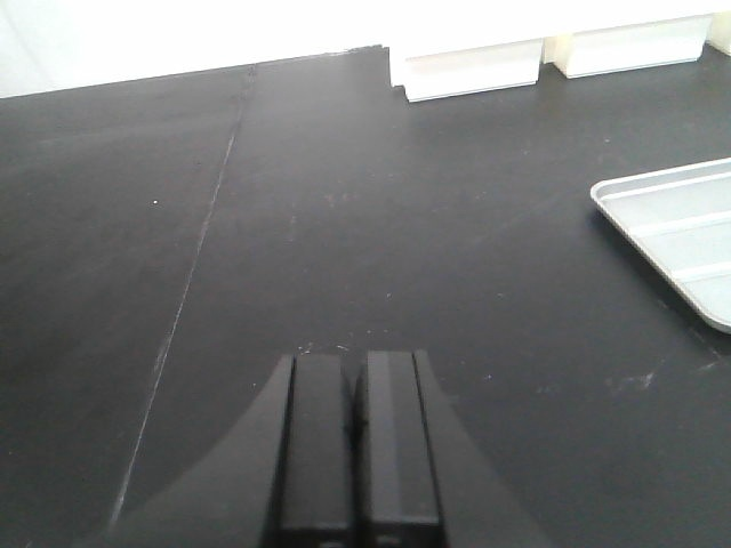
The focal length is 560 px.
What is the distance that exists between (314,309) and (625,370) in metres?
0.169

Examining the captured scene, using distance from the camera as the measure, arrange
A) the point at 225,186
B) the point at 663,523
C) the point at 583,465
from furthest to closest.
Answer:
the point at 225,186 > the point at 583,465 > the point at 663,523

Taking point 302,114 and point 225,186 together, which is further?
point 302,114

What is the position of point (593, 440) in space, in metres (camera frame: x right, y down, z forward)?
(0.104, 0.082, 0.247)

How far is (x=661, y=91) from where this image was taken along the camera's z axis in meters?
0.516

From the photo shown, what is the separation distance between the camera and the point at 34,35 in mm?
718

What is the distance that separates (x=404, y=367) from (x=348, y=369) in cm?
19.6

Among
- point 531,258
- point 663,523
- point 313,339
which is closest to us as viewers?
point 663,523

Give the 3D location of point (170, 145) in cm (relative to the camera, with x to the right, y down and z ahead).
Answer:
(-18.5, -10.7, 57.1)

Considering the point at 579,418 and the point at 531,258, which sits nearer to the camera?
the point at 579,418

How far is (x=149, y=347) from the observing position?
33.2 cm

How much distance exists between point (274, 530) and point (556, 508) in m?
0.193

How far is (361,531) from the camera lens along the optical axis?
73mm

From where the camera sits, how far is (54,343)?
34.7cm

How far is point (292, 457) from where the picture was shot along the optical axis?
0.084m

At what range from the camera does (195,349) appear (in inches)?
12.83

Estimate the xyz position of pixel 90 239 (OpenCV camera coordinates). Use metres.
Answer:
(-0.205, -0.009, 0.441)

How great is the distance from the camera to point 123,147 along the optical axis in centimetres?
58.1

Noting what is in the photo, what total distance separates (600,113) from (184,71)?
0.528 meters

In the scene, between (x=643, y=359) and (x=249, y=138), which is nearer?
(x=643, y=359)

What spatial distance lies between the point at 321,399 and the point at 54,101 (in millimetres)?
770

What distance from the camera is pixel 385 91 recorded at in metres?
0.609

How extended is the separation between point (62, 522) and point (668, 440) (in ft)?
0.869
